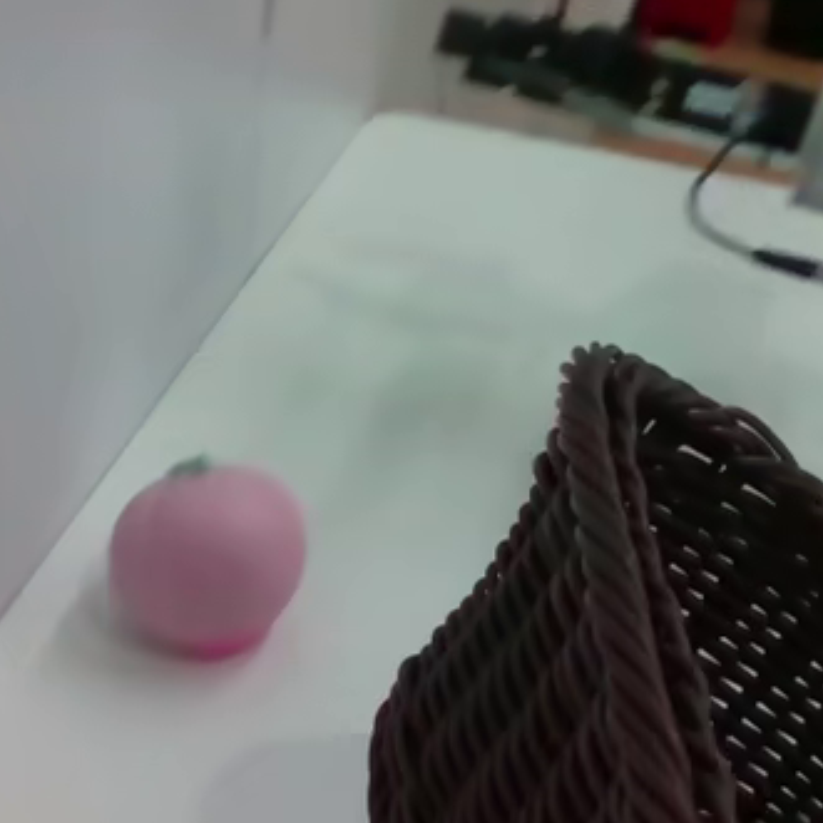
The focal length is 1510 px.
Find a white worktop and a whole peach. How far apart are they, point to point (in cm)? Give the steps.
White worktop: at (423, 351), depth: about 65.5 cm
Whole peach: at (212, 558), depth: about 47.3 cm
Difference in the image plane: about 10.1 cm
Depth difference = 65.5 - 47.3 = 18.2 cm
Total distance = sqrt(difference in the image plane^2 + depth difference^2) = sqrt(10.1^2 + 18.2^2) = 20.8 cm
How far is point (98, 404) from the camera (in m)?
0.555
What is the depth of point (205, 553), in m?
0.473
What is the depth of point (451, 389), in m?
0.636
